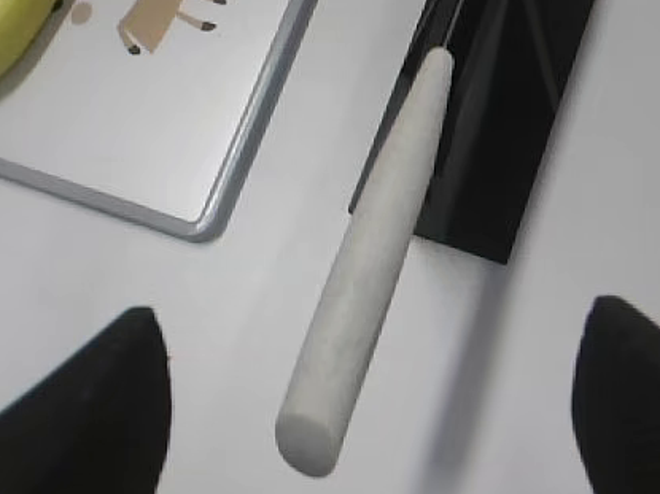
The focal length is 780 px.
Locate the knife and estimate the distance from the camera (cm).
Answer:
(371, 272), 21.7 cm

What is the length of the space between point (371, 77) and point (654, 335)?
0.303 metres

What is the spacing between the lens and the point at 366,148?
38.0 centimetres

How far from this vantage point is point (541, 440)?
343 mm

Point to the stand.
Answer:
(506, 75)

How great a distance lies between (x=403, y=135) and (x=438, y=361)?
15.6cm

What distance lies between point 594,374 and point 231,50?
31.8 centimetres

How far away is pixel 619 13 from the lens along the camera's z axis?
37.1cm

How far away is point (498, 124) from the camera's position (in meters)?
0.366

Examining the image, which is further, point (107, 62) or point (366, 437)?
point (107, 62)

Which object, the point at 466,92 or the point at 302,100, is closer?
the point at 466,92

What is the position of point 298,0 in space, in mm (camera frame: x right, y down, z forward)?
(-16, -125, 392)

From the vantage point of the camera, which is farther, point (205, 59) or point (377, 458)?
point (205, 59)

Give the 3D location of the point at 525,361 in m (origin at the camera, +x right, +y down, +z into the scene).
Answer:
(0.088, 0.051, 0.350)

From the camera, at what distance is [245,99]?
0.387 meters

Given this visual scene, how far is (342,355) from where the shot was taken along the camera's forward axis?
213 mm

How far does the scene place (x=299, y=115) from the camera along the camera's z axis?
1.273 ft

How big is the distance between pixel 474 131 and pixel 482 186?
0.055 m

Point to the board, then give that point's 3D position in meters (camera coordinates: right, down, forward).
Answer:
(269, 108), at (-0.030, -0.069, 0.391)

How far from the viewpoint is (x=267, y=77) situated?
388 mm
